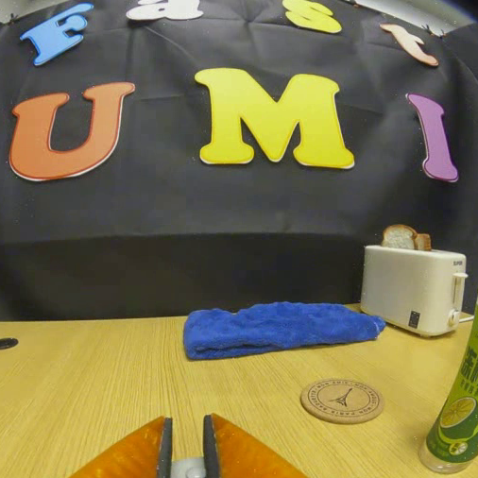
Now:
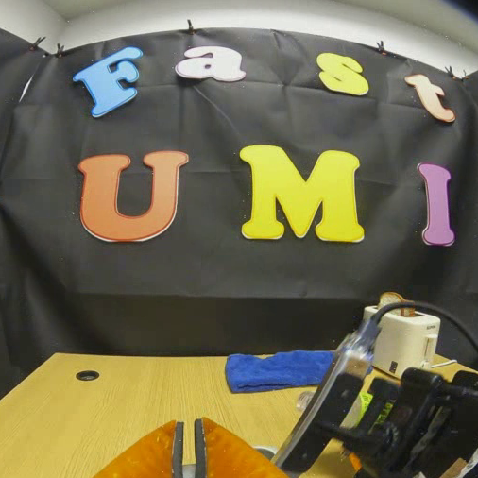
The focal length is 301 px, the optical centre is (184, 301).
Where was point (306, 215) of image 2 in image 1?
[280, 137]
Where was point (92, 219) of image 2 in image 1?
[21, 160]
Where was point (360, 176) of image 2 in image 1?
[341, 100]
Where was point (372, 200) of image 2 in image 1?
[359, 127]
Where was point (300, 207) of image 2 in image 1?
[272, 128]
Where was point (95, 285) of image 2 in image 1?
[24, 235]
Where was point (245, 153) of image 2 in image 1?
[201, 76]
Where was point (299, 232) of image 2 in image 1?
[274, 156]
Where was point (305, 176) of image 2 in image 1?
[276, 97]
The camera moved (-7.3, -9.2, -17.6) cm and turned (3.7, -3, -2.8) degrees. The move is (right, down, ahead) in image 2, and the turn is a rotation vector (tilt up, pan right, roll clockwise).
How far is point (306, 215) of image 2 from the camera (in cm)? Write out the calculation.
Match in image 1: (280, 137)
Lens distortion: too large to triangulate
Depth ≈ 71.9 cm
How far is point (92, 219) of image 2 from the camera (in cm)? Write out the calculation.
Match in image 1: (21, 160)
Lens distortion: too large to triangulate
Depth ≈ 76.5 cm
